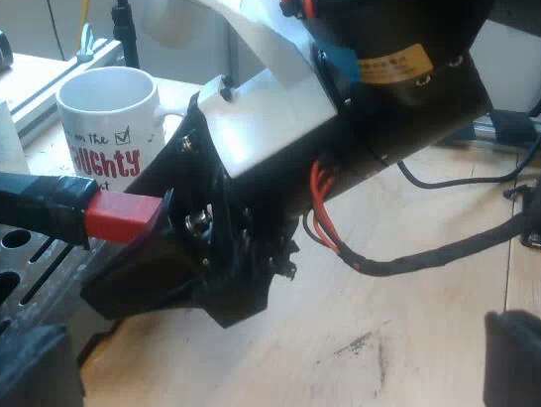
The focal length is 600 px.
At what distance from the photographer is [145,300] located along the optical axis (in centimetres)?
27.1

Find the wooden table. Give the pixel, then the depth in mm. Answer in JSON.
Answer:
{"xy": [413, 318], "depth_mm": 424}

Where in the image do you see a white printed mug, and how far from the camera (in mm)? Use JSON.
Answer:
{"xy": [106, 119], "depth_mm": 465}

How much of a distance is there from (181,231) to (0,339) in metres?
0.160

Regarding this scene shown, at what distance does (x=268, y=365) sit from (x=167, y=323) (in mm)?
79

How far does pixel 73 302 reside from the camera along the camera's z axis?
1.196 feet

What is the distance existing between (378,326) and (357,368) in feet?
0.133

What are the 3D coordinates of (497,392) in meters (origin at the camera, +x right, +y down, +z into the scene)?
(0.043, 0.036, 0.113)

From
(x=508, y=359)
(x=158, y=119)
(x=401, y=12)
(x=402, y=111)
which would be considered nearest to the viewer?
(x=508, y=359)

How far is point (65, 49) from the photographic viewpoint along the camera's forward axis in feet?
3.370

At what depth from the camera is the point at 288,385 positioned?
1.244ft

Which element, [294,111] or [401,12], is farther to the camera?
[294,111]

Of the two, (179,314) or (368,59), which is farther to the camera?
(179,314)

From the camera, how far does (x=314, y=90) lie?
0.765ft

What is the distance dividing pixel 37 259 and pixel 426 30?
29.6 centimetres

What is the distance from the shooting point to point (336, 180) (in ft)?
0.813

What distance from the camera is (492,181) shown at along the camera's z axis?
550 mm

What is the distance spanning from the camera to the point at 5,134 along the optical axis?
1.675ft

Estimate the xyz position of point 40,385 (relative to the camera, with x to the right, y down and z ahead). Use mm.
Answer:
(-39, 30, 100)
